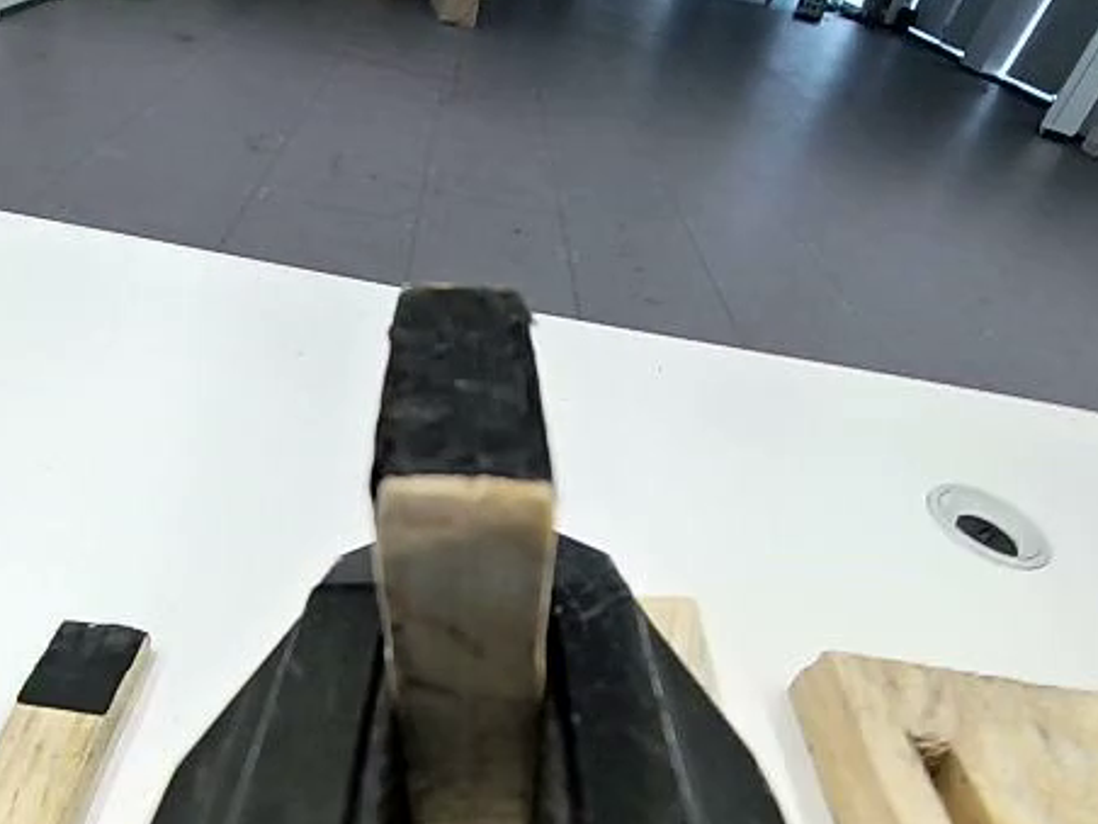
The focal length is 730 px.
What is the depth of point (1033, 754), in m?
0.236
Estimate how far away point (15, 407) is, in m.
0.293
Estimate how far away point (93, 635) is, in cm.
21.5
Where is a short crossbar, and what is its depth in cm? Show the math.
Location: (467, 696)
Endpoints: (387, 673), (545, 673)
Apparent size = 545 − 387 = 158 px
Real size ≈ 1.3 cm
Distance from the camera = focal length × real size / apparent size = 730 × 1.3 / 158 = 6.0 cm
